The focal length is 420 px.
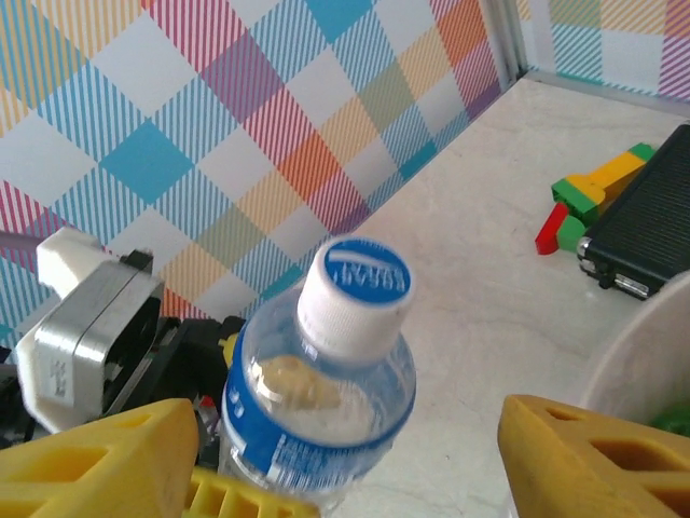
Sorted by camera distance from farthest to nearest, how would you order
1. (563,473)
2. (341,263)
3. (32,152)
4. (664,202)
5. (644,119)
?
(644,119)
(32,152)
(664,202)
(341,263)
(563,473)

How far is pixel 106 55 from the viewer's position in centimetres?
49.1

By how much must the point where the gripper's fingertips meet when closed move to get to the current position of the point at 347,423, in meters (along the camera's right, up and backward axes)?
(0.001, -0.014, -0.034)

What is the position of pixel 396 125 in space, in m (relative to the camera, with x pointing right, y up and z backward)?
(0.099, 0.237, -0.743)

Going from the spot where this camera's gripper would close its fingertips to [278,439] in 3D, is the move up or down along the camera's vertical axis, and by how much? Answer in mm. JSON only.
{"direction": "down", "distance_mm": 19}

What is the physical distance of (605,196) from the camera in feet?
1.68

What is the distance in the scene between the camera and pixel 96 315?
0.14 meters

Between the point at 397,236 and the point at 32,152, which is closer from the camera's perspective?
the point at 32,152

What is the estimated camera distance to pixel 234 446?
150 mm

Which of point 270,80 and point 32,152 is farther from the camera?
point 270,80

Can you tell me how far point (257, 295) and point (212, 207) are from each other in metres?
0.20

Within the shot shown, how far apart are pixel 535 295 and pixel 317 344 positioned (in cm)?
47.1

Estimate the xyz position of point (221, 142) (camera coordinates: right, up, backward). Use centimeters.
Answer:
(-17.0, 16.9, -60.8)

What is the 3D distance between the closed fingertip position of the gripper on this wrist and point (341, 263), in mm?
39

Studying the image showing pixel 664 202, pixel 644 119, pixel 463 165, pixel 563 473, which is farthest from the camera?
pixel 463 165

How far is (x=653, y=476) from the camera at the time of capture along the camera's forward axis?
0.06 metres

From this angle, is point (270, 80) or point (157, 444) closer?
point (157, 444)

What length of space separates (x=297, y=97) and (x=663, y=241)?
19.41 inches

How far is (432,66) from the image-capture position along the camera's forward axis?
0.72m

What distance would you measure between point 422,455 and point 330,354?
1.381ft

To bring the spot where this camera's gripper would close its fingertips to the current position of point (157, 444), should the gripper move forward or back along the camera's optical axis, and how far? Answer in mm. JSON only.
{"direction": "back", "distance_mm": 18}

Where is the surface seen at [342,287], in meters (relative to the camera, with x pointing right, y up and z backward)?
(0.001, -0.007, -0.106)

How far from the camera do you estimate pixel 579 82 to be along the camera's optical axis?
2.270 ft

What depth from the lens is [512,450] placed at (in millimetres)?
87

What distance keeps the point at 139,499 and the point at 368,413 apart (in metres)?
0.07

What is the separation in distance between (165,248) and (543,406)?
64.7 centimetres

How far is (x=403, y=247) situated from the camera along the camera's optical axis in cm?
66.5
